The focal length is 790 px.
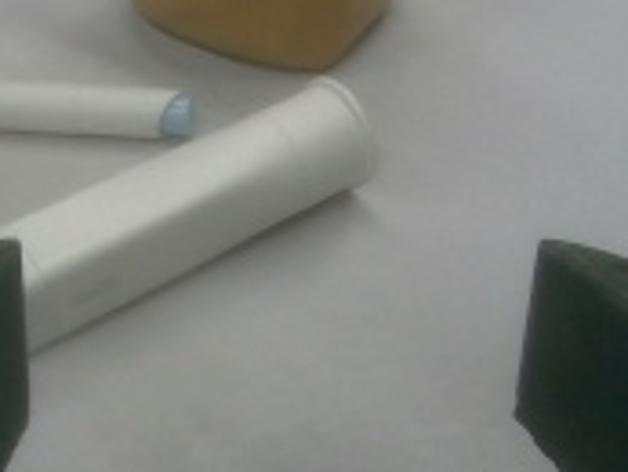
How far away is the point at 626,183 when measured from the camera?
0.657 ft

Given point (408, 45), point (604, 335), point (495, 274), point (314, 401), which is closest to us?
point (604, 335)

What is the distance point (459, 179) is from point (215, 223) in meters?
0.067

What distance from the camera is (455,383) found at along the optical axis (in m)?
0.158

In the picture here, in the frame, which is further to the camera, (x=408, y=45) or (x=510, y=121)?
(x=408, y=45)

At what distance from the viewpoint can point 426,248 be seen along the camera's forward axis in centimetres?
18.1

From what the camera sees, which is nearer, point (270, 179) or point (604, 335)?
point (604, 335)

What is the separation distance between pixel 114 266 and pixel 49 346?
24 millimetres

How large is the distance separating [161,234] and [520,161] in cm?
9.6

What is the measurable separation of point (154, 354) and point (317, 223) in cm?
5.0

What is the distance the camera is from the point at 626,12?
253 mm

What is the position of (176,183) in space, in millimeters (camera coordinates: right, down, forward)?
(-28, -11, 158)

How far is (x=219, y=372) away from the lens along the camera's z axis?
15.6 cm

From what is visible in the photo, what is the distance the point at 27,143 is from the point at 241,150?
0.068 metres

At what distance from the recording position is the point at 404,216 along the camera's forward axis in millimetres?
188

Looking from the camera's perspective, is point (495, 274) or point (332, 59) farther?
point (332, 59)

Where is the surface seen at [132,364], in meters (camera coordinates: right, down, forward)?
(-0.037, 0.026, 0.155)

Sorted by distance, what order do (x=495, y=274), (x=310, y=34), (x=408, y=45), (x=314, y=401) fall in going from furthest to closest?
(x=408, y=45)
(x=310, y=34)
(x=495, y=274)
(x=314, y=401)

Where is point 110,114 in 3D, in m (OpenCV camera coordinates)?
(-0.051, -0.030, 0.192)

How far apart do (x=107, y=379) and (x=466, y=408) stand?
7.0 centimetres

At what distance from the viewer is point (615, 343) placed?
8.7 centimetres

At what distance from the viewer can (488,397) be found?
157 mm

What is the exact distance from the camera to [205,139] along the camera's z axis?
167 mm
